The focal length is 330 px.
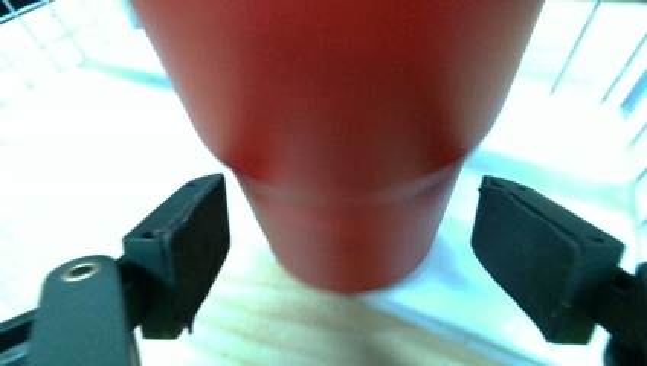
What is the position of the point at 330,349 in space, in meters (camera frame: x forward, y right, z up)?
(0.131, 0.003, -0.066)

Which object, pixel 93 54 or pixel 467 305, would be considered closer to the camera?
pixel 467 305

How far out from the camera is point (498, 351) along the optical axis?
12.0cm

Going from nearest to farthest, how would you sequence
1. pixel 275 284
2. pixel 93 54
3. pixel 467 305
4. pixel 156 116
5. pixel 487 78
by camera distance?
pixel 487 78 < pixel 467 305 < pixel 275 284 < pixel 156 116 < pixel 93 54

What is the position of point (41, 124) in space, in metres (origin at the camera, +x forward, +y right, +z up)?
(0.236, -0.202, 0.042)

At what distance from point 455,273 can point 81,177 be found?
225 millimetres

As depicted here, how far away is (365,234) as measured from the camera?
3.46 inches

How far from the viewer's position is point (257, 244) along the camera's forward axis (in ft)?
0.542

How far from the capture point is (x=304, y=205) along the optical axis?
0.076 meters

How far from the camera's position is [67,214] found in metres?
0.192

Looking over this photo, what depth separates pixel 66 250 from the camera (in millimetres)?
175

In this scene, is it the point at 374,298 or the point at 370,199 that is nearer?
the point at 370,199

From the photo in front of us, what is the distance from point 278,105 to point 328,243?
6.4 cm

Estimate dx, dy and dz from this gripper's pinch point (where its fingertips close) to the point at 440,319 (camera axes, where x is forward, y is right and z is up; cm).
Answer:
(1.1, 3.5, -4.4)

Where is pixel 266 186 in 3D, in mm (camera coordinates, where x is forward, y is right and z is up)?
(75, -13, -1)

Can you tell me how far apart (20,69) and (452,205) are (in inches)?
15.73

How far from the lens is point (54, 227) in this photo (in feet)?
0.610

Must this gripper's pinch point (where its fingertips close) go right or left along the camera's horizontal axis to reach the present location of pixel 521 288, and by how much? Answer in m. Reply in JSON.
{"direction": "right", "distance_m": 0.040}

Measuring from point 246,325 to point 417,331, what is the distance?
71 millimetres

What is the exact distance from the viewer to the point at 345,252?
113 mm

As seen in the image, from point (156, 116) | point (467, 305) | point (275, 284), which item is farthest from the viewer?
point (156, 116)

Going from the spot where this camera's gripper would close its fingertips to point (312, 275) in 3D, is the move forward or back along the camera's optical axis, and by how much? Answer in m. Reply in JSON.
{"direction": "forward", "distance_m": 0.023}

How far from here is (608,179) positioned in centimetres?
15.2

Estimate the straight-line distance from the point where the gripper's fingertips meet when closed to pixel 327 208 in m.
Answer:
0.032

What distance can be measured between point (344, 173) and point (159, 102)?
0.210 metres

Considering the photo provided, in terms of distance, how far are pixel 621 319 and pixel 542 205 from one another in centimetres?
2.7

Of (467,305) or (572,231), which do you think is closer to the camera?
(572,231)
